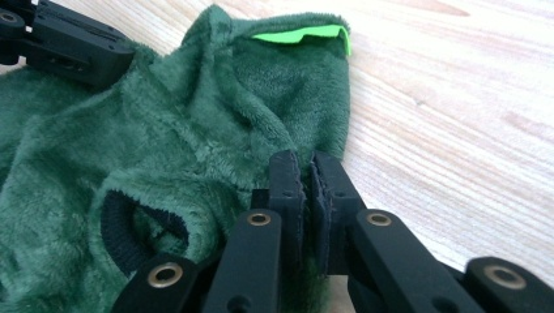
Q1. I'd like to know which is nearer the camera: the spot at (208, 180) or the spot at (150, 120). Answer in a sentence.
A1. Comparing the spot at (208, 180) and the spot at (150, 120), the smaller distance from the camera belongs to the spot at (208, 180).

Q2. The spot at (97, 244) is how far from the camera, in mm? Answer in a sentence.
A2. From where the picture was taken, the spot at (97, 244) is about 101 mm away.

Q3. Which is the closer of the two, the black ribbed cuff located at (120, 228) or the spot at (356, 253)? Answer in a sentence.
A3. When the black ribbed cuff located at (120, 228) and the spot at (356, 253) are compared by distance to the camera, the closer is the spot at (356, 253).

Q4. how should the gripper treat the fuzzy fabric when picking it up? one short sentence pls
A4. Pinch a fold firmly and lift slowly so it doesn't slip or snag.

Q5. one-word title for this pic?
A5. Fleece

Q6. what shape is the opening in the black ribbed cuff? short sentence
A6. It's a rough oval.

